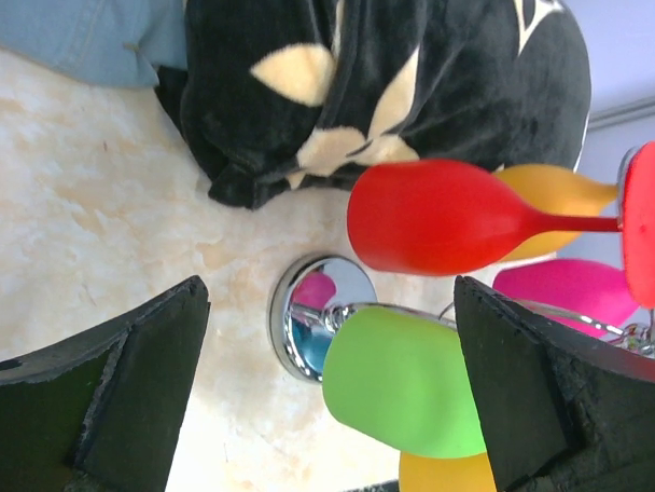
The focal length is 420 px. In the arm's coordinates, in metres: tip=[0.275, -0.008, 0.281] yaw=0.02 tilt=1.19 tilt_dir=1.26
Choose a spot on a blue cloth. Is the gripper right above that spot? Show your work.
Blue cloth: at (99, 28)
Where the gripper would land: (139, 306)
Offset right in the picture ≈ -0.061 m
Offset up in the picture ≈ 0.210 m
Picture right, in the arm's axes = (cos(yaw), sin(yaw)) = (cos(0.02), sin(0.02)) = (1.000, 0.020)
Picture up, in the arm's axes = (-sin(yaw), cos(yaw)) = (-0.020, 1.000)
Move = offset right × picture right + offset up × picture up = -0.061 × (1.000, 0.020) + 0.210 × (-0.020, 1.000) = (-0.065, 0.209) m
Target = tip + move = (0.275, -0.008) + (-0.065, 0.209) = (0.210, 0.201) m
Distance to move = √((-0.065)² + 0.209²) = 0.219 m
Lined up (within 0.02 m)? 0.219 ≥ 0.02, so no
